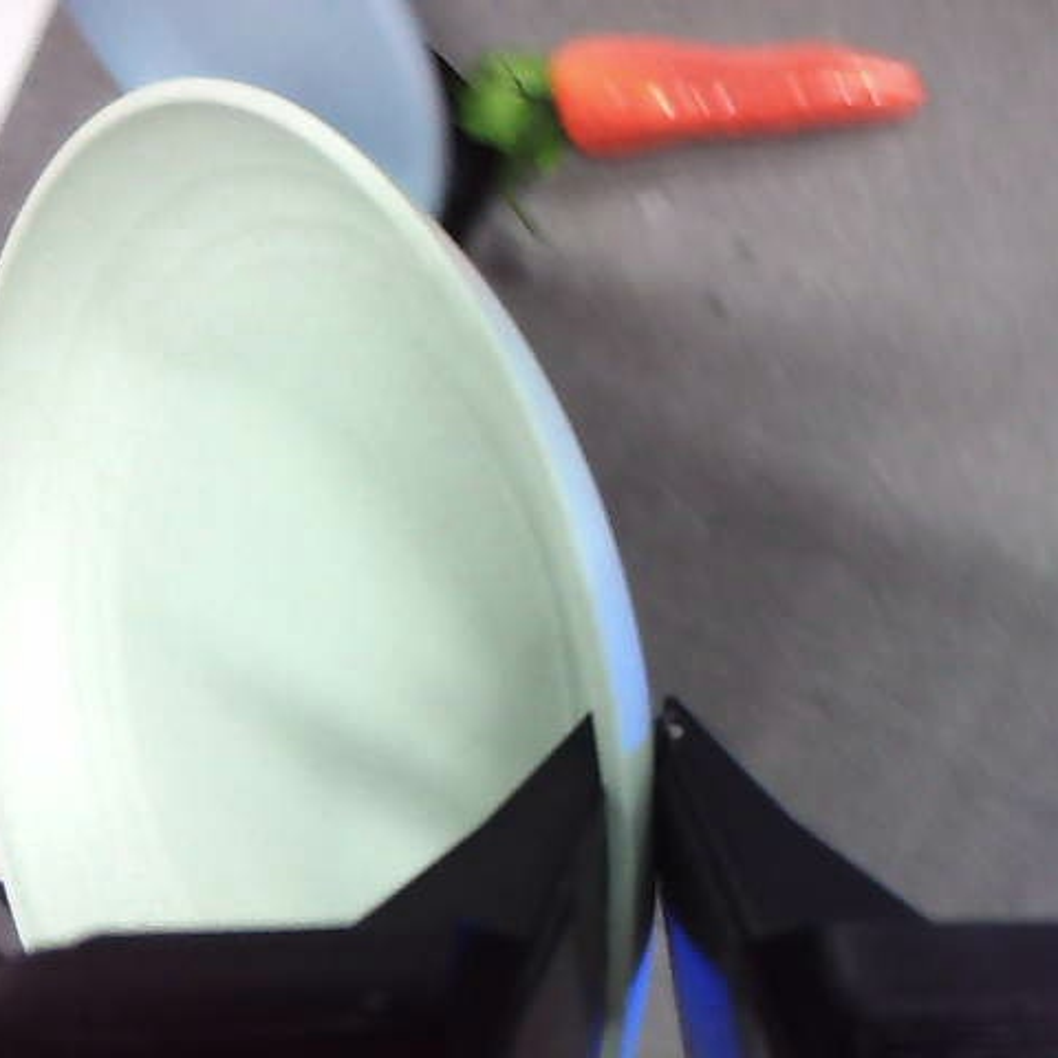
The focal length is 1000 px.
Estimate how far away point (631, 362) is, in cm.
39.1
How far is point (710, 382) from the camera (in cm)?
37.4
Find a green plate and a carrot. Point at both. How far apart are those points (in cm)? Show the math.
Green plate: pixel (292, 583), depth: about 19.5 cm
Carrot: pixel (629, 93), depth: about 38.1 cm
Difference across the image: about 18.7 cm
Depth difference = 38.1 - 19.5 = 18.6 cm
Distance = sqrt(difference across the image^2 + depth difference^2) = sqrt(18.7^2 + 18.6^2) = 26.4 cm
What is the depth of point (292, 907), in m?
0.20
